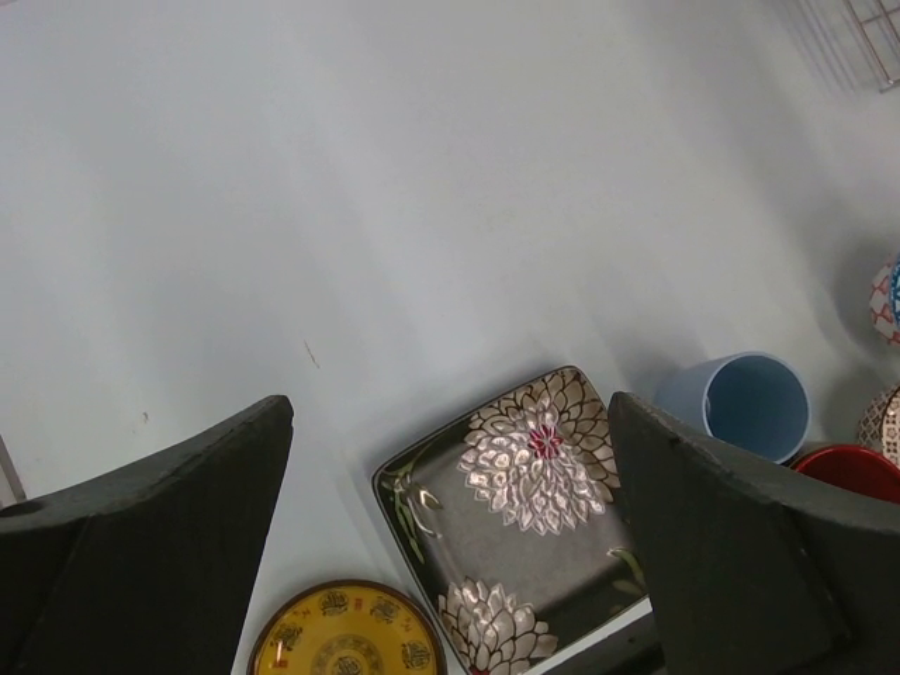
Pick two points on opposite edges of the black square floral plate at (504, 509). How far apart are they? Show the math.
True size ~ 19.3 cm
Edges: (468, 413), (585, 635)
Size in pixels = sqrt((585 - 468)**2 + (635 - 413)**2) = 251 px
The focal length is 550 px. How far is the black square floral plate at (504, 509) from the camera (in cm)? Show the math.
Depth = focal length * true size / size in pixels = 550 * 19.3 / 251 = 42.3 cm
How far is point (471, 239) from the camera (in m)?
0.472
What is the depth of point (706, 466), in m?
0.092
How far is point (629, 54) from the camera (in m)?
0.501
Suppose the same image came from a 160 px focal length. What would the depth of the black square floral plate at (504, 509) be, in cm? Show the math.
Depth = focal length * true size / size in pixels = 160 * 19.3 / 251 = 12.3 cm
